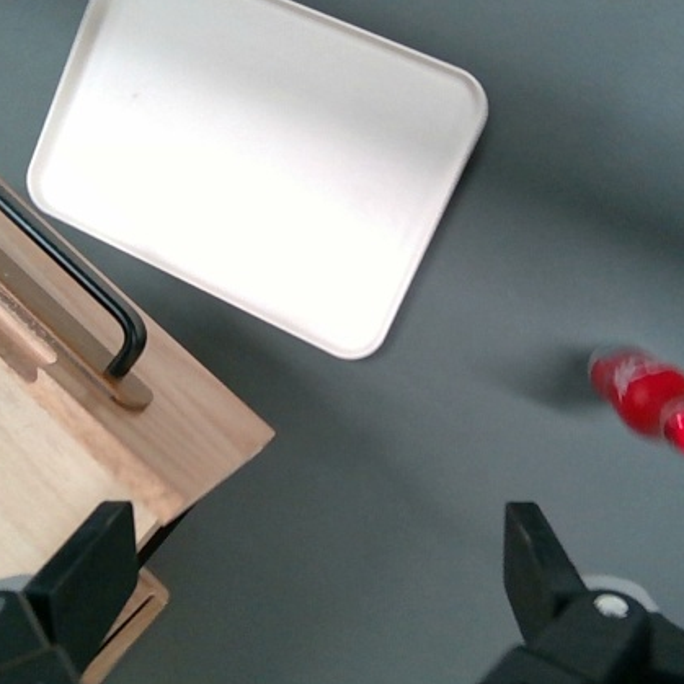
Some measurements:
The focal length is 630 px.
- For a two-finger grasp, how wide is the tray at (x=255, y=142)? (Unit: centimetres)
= 27.0
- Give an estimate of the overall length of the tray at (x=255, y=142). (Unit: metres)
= 0.385
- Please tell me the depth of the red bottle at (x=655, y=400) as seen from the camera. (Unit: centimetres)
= 39.9
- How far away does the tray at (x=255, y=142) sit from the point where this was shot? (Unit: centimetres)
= 57.2
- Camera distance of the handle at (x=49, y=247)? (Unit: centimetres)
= 31.9
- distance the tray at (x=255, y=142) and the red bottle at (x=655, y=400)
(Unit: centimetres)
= 38.9
